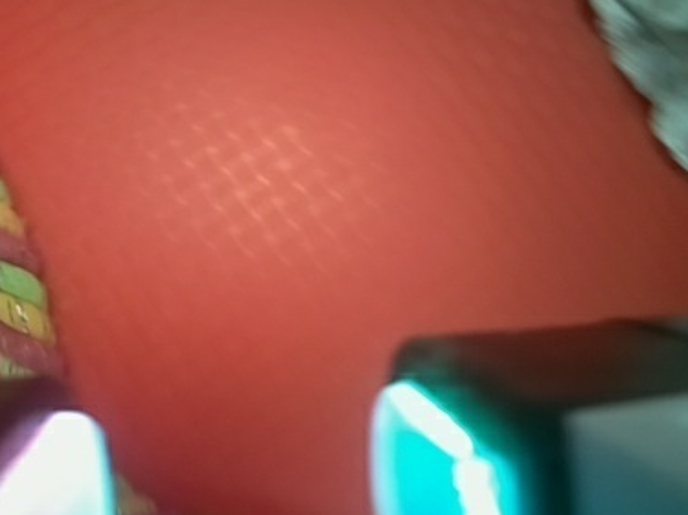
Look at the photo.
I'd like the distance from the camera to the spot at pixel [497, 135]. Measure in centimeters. Roughly 21cm
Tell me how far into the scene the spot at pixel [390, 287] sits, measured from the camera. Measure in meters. Roughly 0.20m
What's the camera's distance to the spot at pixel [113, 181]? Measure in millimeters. Roughly 178mm
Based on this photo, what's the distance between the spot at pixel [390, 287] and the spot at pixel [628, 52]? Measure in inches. Roughly 5in
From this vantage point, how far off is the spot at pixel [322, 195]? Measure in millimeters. Roughly 193mm
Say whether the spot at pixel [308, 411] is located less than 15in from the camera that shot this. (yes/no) Yes
